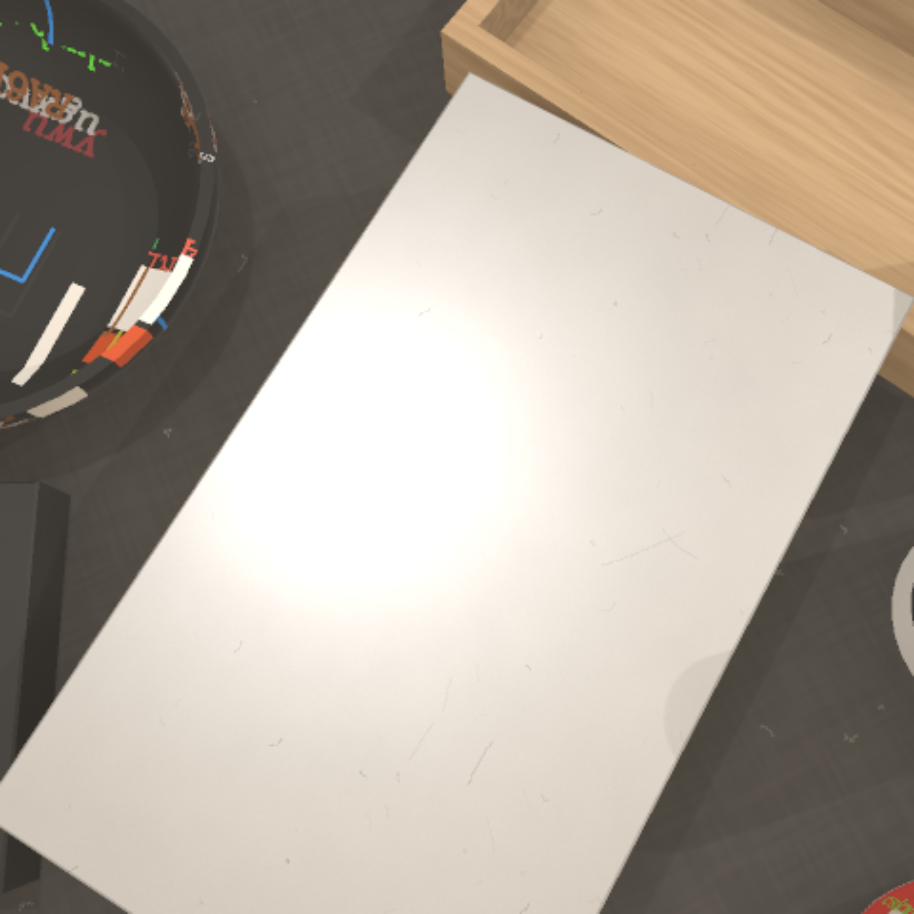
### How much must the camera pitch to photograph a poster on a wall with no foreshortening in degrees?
Approximately 76°

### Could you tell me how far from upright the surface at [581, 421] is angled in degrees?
Approximately 90°

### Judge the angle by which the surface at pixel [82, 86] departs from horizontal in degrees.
Approximately 28°

